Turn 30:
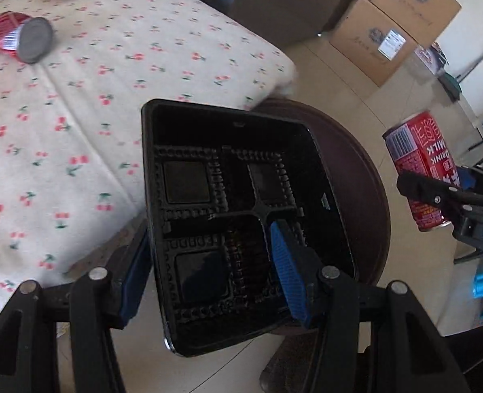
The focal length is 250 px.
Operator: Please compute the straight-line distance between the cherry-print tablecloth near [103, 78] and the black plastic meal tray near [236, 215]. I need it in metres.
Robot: 0.179 m.
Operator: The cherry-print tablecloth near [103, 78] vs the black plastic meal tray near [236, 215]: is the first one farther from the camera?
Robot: Yes.
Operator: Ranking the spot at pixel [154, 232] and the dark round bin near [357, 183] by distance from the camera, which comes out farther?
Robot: The dark round bin near [357, 183].
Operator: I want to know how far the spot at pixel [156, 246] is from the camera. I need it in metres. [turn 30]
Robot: 0.092 m.
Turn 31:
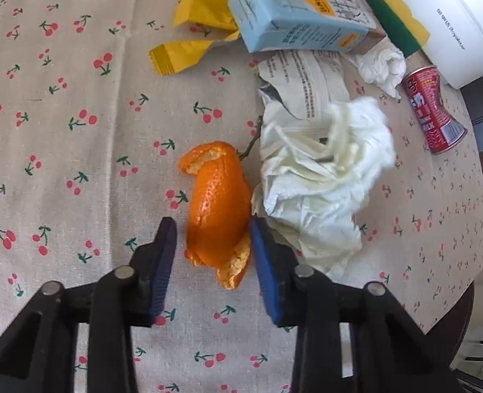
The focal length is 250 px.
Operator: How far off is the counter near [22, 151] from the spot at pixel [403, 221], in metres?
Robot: 0.275 m.
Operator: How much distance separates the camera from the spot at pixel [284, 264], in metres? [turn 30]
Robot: 0.097 m.
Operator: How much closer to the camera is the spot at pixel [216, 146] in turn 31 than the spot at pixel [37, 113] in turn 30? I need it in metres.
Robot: 0.034 m.
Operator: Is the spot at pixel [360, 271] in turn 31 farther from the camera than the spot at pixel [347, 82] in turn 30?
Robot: No.
